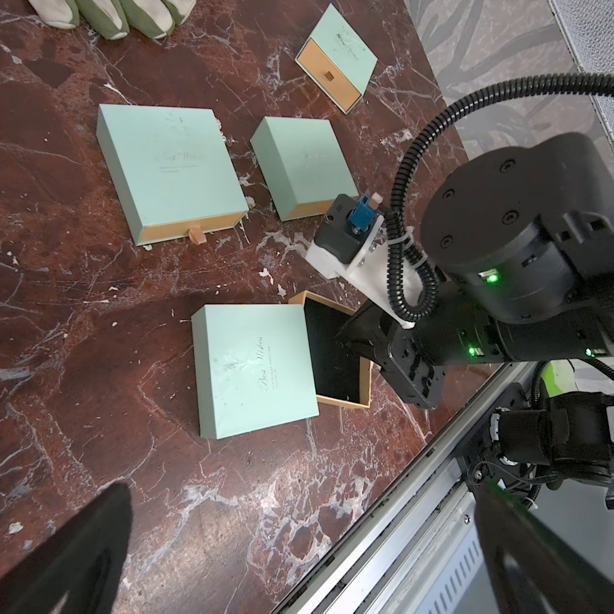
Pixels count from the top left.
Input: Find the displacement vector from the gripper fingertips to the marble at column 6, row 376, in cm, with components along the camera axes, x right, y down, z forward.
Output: (-18.6, -0.9, 12.0)
